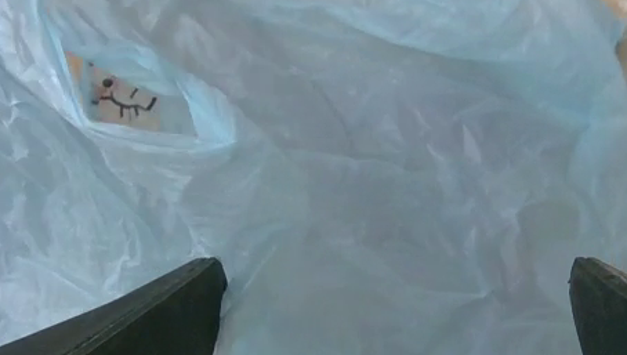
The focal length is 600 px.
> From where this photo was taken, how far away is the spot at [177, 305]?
12.1 cm
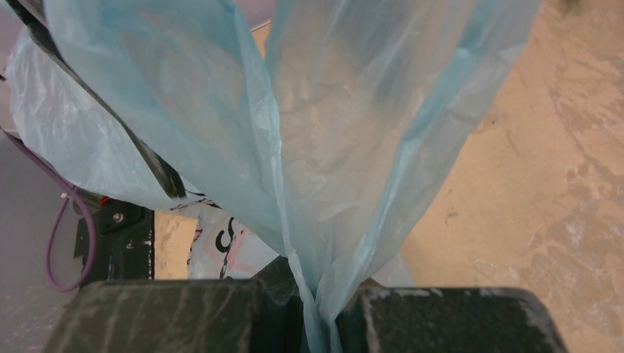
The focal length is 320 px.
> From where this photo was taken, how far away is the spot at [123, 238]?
45.4 cm
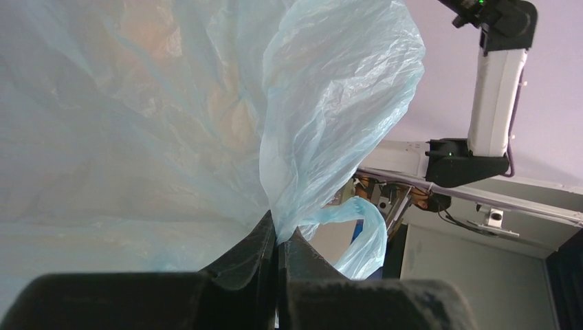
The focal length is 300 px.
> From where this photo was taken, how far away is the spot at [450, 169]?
54.2 cm
